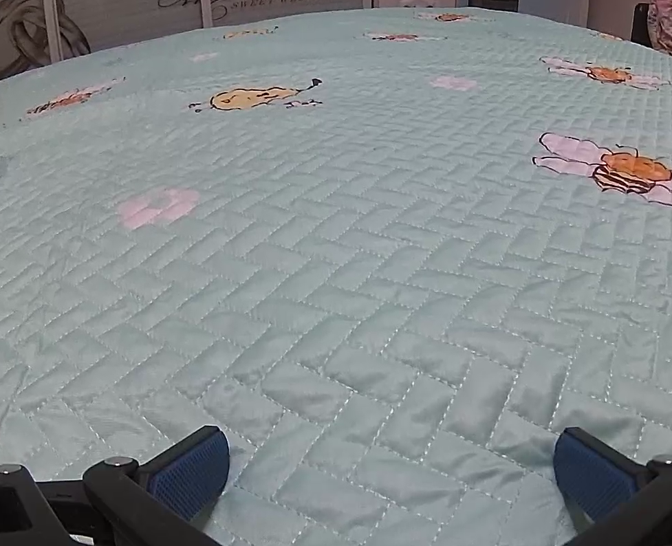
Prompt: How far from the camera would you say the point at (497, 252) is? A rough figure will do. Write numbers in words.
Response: twenty-two centimetres

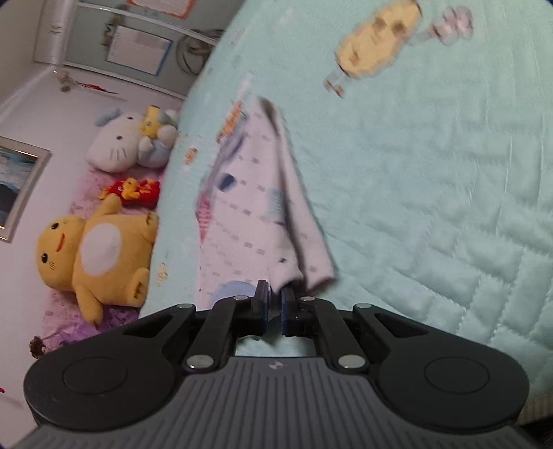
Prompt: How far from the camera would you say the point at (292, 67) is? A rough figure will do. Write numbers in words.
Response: twenty-nine centimetres

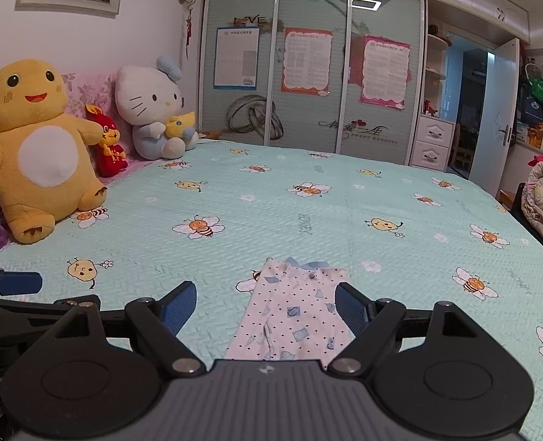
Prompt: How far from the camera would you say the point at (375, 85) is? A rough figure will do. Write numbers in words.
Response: two hundred ten centimetres

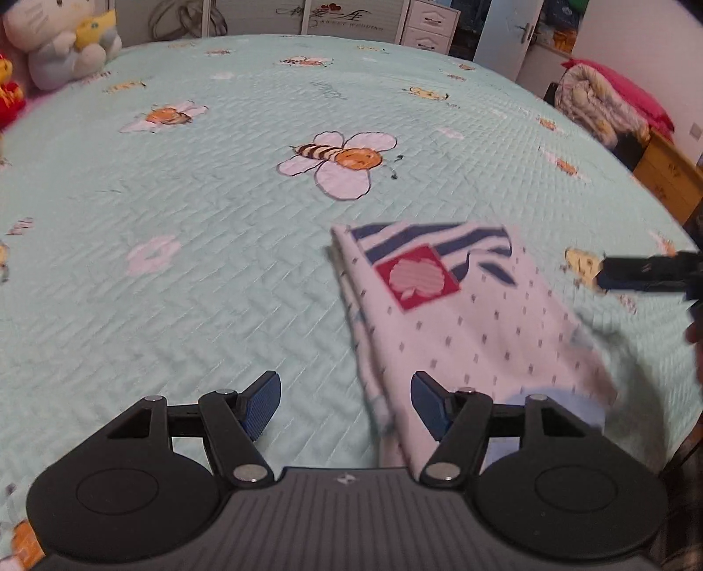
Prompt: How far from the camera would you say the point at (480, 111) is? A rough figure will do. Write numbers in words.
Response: sixty-seven centimetres

